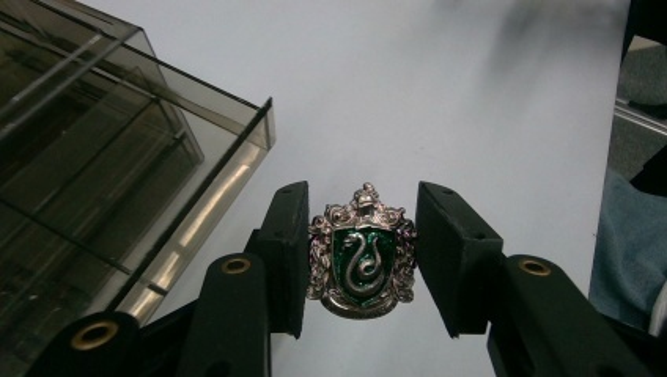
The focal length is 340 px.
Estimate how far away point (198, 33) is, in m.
0.291
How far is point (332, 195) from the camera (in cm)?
23.0
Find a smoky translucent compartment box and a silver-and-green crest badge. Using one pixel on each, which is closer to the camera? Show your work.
Smoky translucent compartment box: pixel (136, 146), depth: about 17.0 cm
Silver-and-green crest badge: pixel (362, 233), depth: about 8.5 cm
Depths: 8.5 < 17.0
Closer: silver-and-green crest badge
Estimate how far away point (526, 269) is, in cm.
6.7
